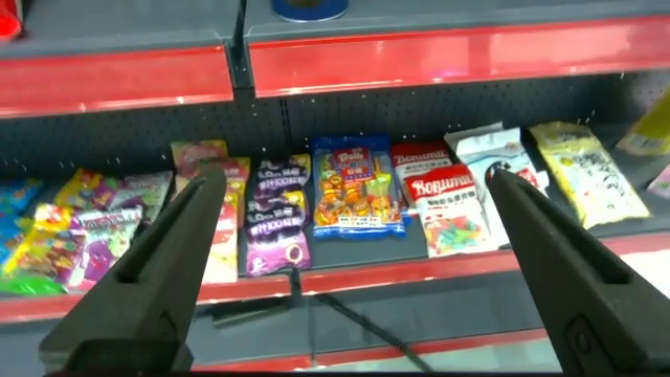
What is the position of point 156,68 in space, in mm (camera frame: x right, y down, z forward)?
(-134, -95, 254)

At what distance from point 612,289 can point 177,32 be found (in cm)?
29.2

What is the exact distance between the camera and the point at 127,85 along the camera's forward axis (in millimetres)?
259

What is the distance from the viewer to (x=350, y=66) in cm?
26.2

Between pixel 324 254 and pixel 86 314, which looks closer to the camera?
pixel 86 314

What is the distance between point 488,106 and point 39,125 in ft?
2.937

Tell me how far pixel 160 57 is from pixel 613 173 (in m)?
0.794

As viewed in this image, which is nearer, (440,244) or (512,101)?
(440,244)

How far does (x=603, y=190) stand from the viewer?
656 mm

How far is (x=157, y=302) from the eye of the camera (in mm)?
75

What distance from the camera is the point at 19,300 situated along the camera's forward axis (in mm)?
589

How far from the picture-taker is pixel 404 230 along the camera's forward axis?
59.4 centimetres

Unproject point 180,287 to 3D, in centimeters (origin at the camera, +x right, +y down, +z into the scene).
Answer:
(-4.0, 2.4, 8.8)

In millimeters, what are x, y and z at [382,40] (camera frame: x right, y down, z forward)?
(35, -116, 255)

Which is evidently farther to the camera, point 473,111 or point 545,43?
point 473,111

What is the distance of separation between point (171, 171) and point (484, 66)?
614 mm

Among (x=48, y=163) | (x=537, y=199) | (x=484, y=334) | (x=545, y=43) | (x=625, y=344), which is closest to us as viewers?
(x=625, y=344)

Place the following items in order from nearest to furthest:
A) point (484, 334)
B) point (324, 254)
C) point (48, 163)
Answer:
point (324, 254)
point (48, 163)
point (484, 334)

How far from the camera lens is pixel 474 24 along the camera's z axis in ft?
0.840

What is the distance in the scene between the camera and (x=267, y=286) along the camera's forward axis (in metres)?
0.568

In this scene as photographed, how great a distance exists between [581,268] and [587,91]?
0.834 meters

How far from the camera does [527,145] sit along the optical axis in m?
0.740

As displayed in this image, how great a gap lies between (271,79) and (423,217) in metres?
0.426
